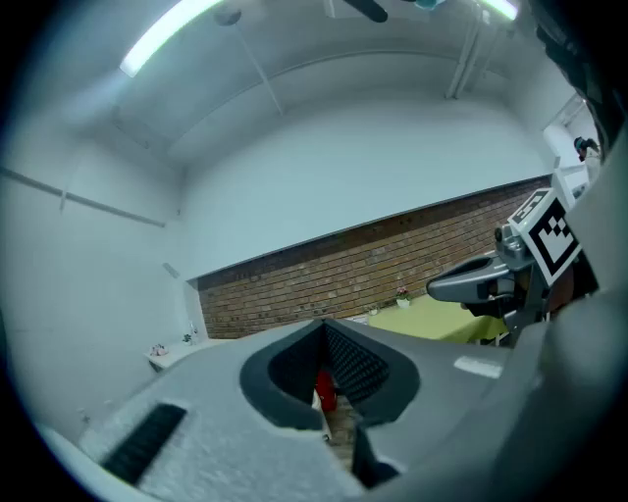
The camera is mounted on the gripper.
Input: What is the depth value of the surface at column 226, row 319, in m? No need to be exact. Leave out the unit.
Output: 1.4
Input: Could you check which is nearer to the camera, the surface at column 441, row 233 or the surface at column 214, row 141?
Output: surface at column 441, row 233
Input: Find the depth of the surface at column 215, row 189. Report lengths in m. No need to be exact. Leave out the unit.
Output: 1.4
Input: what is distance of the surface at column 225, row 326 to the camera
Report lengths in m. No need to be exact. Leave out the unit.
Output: 1.3
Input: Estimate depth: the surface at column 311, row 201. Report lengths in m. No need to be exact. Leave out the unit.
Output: 1.1
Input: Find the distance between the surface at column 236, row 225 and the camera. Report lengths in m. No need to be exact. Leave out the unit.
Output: 1.3
